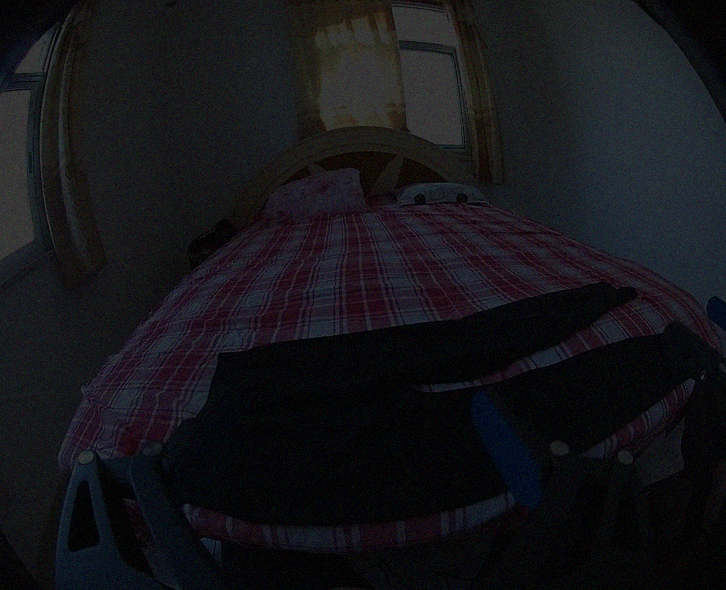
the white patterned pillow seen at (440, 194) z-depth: 1.52 metres
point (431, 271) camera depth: 0.66 metres
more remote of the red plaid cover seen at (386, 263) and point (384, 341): the red plaid cover seen at (386, 263)
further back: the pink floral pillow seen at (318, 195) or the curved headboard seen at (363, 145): the curved headboard
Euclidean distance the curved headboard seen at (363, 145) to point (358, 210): 0.67 metres
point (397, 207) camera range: 1.48 metres
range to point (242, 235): 1.31 metres
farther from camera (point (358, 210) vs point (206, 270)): point (358, 210)
